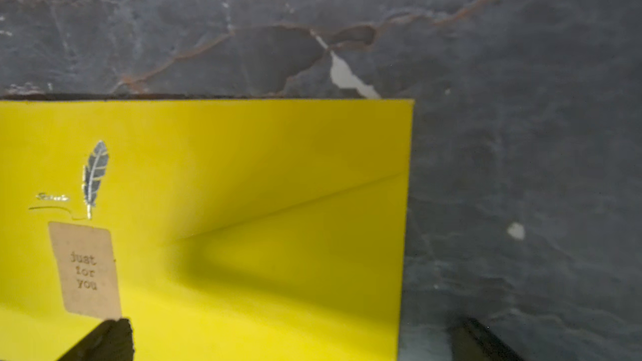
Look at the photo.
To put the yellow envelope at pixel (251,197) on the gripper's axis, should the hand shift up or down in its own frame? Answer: up
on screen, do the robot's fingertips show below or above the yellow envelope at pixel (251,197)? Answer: below
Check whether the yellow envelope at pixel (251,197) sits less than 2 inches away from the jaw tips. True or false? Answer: true
